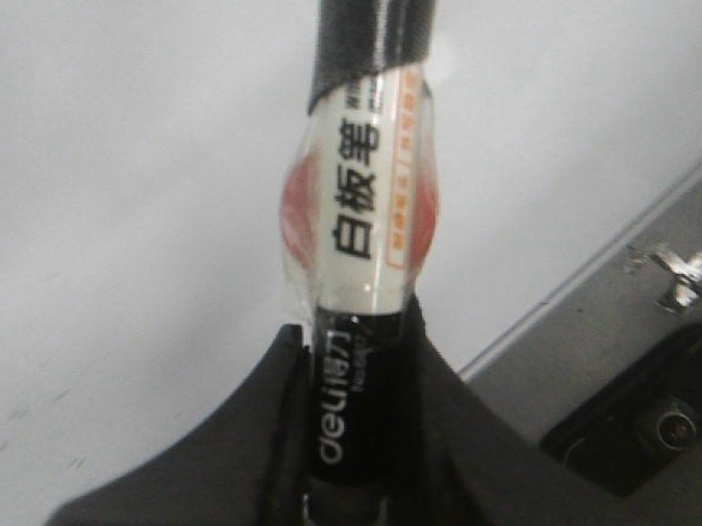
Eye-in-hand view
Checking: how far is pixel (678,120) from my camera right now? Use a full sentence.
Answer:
The distance from the camera to pixel (678,120) is 35.7 cm.
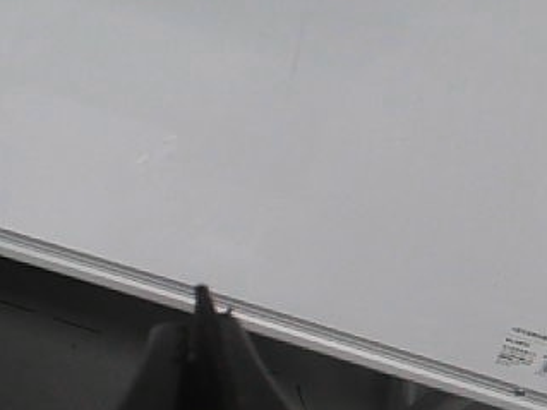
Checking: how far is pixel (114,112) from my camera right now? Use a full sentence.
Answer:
The distance from the camera to pixel (114,112) is 43.8 cm.
